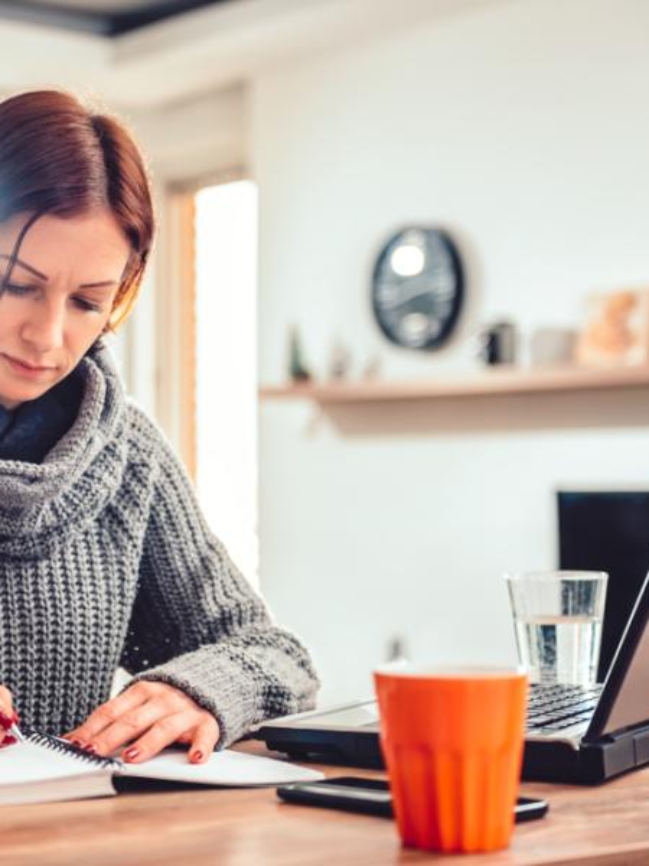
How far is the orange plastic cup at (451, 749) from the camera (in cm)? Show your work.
Edge pixels: (450, 668), (450, 854)
Real size parallel to the image plane ~ 10.5 cm
Apparent size = 854 - 668 = 186 px
Focal length ~ 1470 px
Distance = focal length * real size / apparent size = 1470 * 10.5 / 186 = 83.0 cm
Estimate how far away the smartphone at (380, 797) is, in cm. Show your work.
Edge pixels: (278, 787), (542, 817)
Real size parallel to the image plane ~ 17.6 cm
Apparent size = sqrt((542 - 278)**2 + (817 - 787)**2) = 266 px
Distance = focal length * real size / apparent size = 1470 * 17.6 / 266 = 97.3 cm
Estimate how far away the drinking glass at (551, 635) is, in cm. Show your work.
Edge pixels: (556, 570), (556, 685)
Real size parallel to the image plane ~ 10.0 cm
Apparent size = 685 - 570 = 115 px
Distance = focal length * real size / apparent size = 1470 * 10.0 / 115 = 127.8 cm
